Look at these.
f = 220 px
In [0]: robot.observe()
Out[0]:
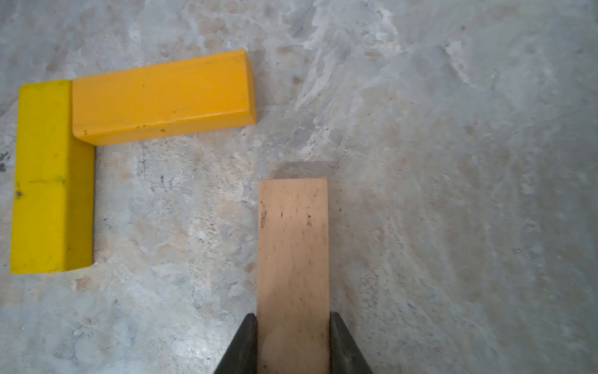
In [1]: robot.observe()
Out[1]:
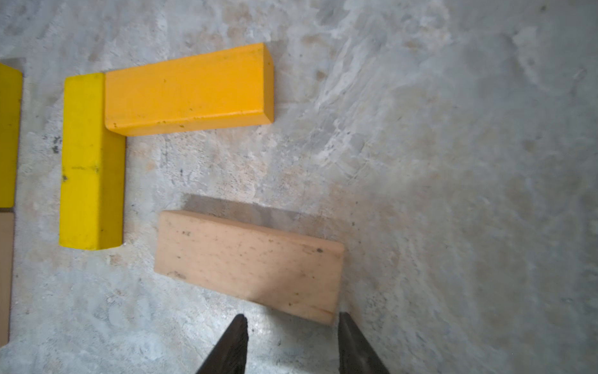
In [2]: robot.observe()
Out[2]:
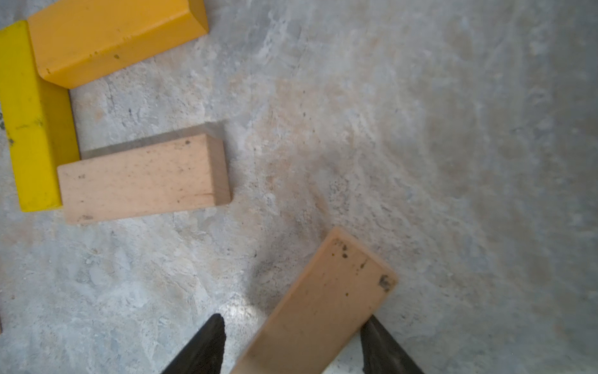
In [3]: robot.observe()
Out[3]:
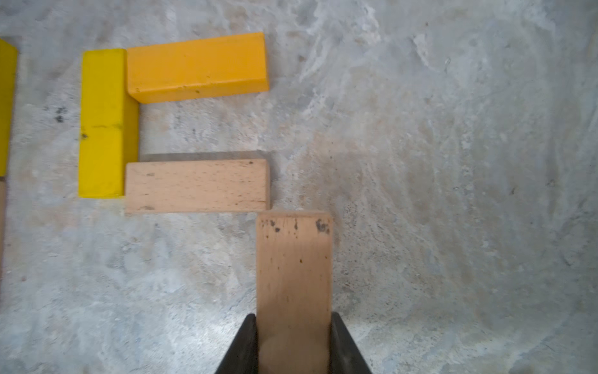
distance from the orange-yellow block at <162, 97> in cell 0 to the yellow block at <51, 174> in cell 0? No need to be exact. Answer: 67mm
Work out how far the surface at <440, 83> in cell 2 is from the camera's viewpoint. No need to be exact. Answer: 93mm
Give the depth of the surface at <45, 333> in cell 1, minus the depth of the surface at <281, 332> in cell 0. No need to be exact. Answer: 55mm
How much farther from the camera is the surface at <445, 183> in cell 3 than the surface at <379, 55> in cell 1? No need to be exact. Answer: 40mm
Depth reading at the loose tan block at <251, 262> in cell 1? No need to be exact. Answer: 93mm
